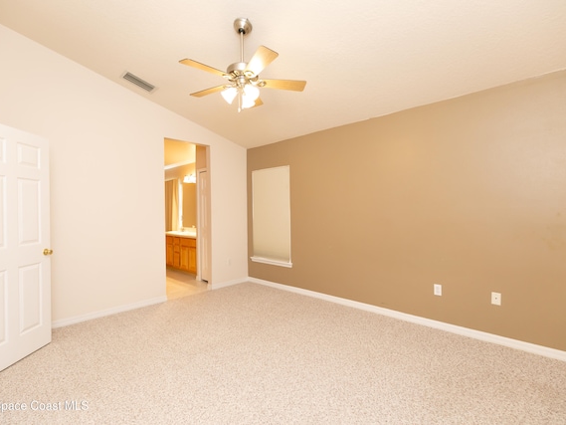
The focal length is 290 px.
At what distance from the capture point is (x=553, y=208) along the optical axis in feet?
8.78

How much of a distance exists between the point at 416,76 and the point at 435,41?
467mm

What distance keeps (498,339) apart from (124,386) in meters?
3.40

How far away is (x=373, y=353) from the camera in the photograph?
2.69 m

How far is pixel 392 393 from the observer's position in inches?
82.9

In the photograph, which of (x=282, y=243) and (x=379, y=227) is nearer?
(x=379, y=227)

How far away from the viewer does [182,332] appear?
3137mm

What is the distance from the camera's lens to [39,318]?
106 inches

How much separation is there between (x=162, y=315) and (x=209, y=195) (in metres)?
2.03

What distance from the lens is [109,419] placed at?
5.86ft

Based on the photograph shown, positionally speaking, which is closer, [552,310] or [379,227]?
[552,310]

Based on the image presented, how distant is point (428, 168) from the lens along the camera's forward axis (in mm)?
3342

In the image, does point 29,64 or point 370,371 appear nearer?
point 370,371

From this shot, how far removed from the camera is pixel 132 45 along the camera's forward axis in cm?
298

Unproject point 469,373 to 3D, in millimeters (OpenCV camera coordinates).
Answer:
(1487, 1292, 2382)

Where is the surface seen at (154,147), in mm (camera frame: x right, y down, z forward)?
(-1876, -943, 4137)

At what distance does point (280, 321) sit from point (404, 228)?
187 centimetres

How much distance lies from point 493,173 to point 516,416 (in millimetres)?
2068

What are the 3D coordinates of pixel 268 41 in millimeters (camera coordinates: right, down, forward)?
(-143, -1591, 2682)

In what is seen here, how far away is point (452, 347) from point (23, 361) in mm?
3927

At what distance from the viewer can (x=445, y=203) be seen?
10.6 feet

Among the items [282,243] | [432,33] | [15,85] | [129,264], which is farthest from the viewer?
[282,243]

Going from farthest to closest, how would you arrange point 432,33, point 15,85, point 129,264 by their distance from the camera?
point 129,264, point 15,85, point 432,33
